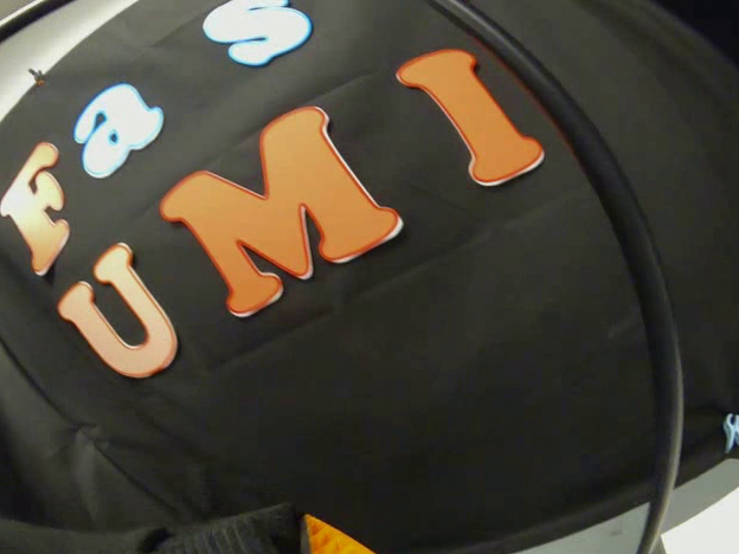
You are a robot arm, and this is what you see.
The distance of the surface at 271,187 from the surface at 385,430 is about 64.6 centimeters.
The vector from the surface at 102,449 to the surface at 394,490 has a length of 85.5 centimeters.
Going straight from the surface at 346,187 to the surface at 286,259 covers 20.1 centimeters.
